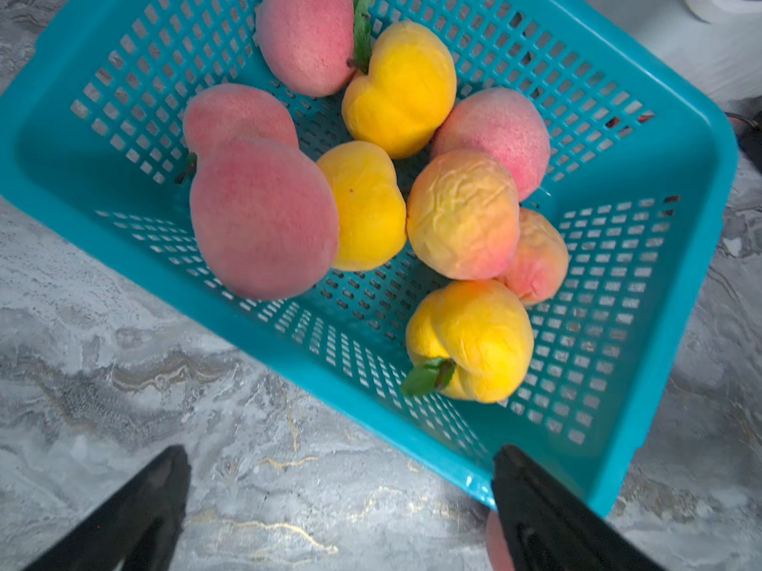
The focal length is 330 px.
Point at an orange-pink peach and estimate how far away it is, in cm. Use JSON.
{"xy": [264, 214], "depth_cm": 14.1}
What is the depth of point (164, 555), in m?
0.084
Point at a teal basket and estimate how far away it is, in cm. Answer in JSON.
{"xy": [84, 152], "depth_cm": 18.2}
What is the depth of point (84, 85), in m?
0.169
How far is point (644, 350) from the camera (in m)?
0.184
